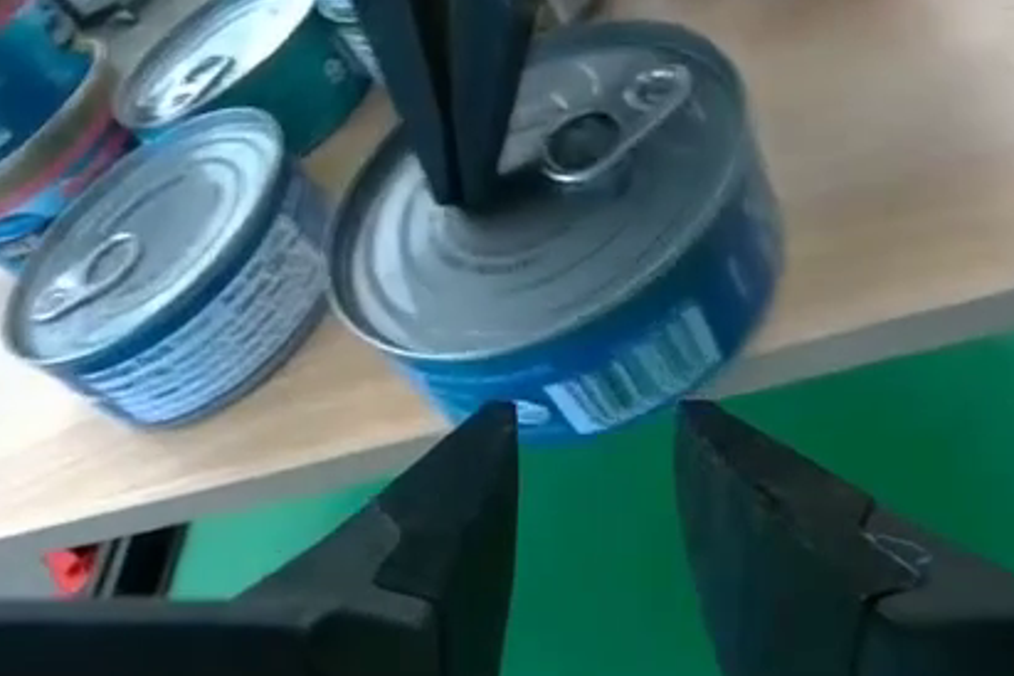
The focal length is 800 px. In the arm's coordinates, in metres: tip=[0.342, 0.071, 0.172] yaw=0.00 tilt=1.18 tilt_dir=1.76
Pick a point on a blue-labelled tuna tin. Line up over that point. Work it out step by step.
Blue-labelled tuna tin: at (571, 302)
Spot straight below the gripper: (673, 540)
Error right in the picture ≈ -0.003 m
Error up in the picture ≈ 0.027 m
Picture right, in the arm's axes = (cos(yaw), sin(yaw)) = (cos(0.00), sin(0.00)) = (1.000, 0.000)
Picture up, in the arm's axes = (-sin(yaw), cos(yaw)) = (0.000, 1.000)
Move = error right × picture right + error up × picture up = -0.003 × (1.000, 0.000) + 0.027 × (0.000, 1.000) = (-0.003, 0.027) m
New position = tip + move = (0.342, 0.071) + (-0.003, 0.027) = (0.339, 0.098) m
Length of the move = √((-0.003)² + 0.027²) = 0.027 m
Lined up before the move (within 0.02 m)? 0.027 ≥ 0.02, so no
